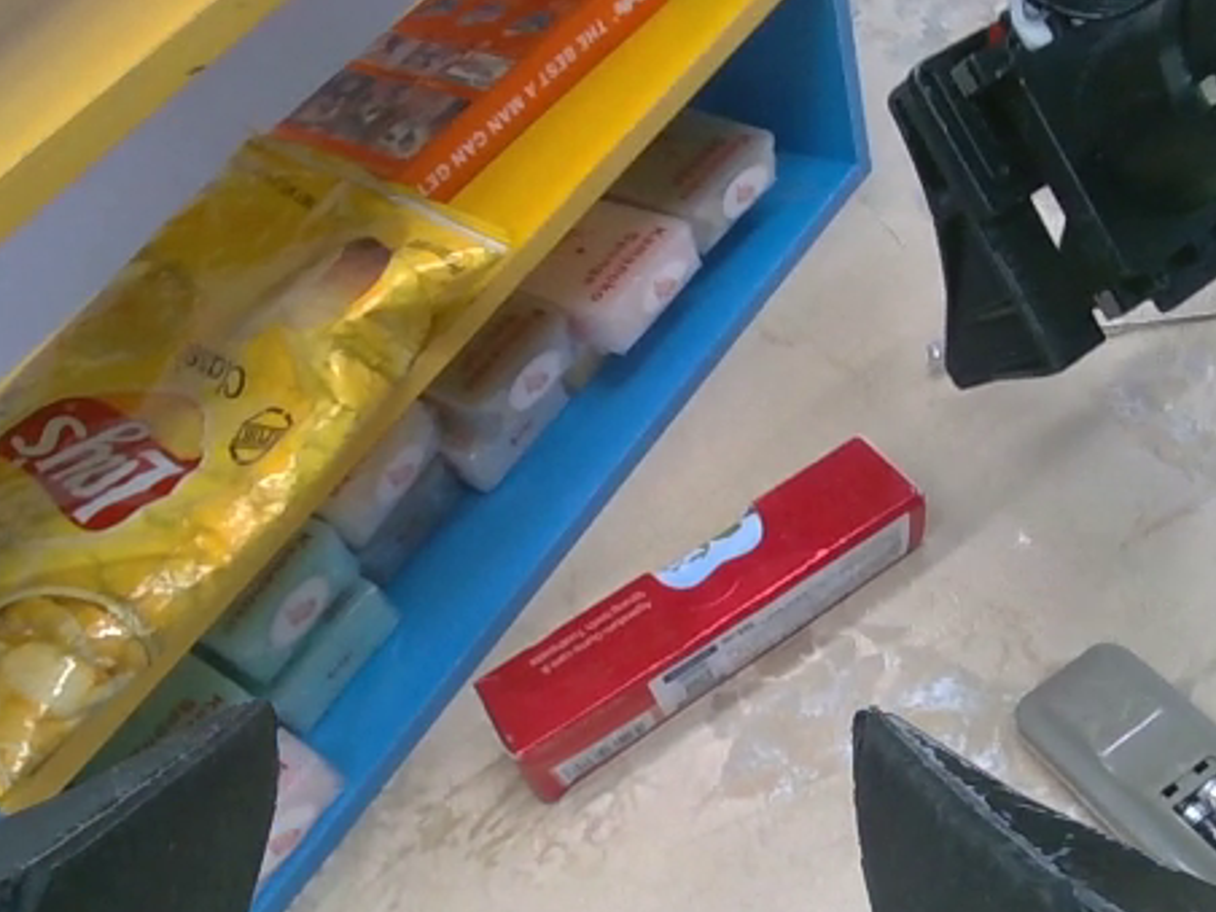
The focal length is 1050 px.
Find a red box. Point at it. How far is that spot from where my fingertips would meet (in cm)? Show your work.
Where the fingertips would meet: at (561, 731), depth ≈ 14.8 cm
Red box: at (711, 606), depth ≈ 39.5 cm
Forward = object depth - fingertip depth = 39.5 - 14.8 = 24.7 cm
Right of the fingertips ≈ 4.3 cm
Down from the fingertips ≈ -0.6 cm
Straight-line distance = sqrt(forward^2 + right^2 + down^2) = sqrt(24.7^2 + 4.3^2 + (-0.6)^2) = 25.1 cm
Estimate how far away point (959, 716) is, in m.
0.390
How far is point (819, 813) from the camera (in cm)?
38.6
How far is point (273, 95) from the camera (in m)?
0.640
